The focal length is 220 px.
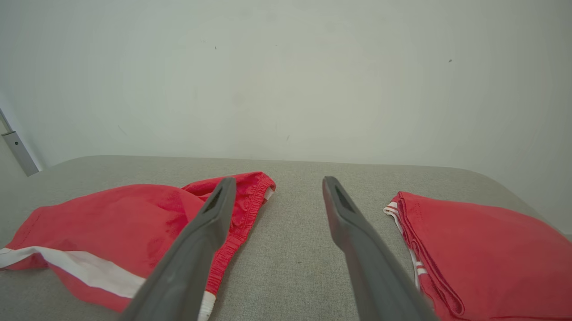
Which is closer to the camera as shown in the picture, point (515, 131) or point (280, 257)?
point (280, 257)

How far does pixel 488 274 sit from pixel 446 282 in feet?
0.131

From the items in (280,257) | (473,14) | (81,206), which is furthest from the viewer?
(473,14)

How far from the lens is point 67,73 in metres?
0.665

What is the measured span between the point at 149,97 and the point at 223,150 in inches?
10.60

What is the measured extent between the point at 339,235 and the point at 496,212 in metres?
0.291

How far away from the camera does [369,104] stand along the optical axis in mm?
551

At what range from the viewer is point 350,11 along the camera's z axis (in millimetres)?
474

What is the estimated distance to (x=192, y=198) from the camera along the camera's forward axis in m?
0.256

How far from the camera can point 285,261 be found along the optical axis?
0.239 m

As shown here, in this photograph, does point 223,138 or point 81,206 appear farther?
point 223,138

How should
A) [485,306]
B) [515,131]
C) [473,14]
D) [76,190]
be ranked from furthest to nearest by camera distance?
[515,131] → [473,14] → [76,190] → [485,306]

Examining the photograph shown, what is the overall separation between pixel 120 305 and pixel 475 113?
0.723m

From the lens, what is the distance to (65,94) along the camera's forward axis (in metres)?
0.699

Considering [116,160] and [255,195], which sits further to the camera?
[116,160]

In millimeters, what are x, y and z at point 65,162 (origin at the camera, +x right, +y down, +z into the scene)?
(-537, 10, 516)

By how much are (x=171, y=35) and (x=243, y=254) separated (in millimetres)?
586

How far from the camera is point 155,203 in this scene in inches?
10.15

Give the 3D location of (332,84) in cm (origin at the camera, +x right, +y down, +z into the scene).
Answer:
(11.7, -18.4, 54.6)

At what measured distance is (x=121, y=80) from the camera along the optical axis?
0.641 meters

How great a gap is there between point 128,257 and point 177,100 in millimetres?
538

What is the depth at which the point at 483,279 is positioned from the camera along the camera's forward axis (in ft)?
0.605

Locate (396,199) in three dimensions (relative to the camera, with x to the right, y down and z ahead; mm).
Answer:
(156, 57, 308)
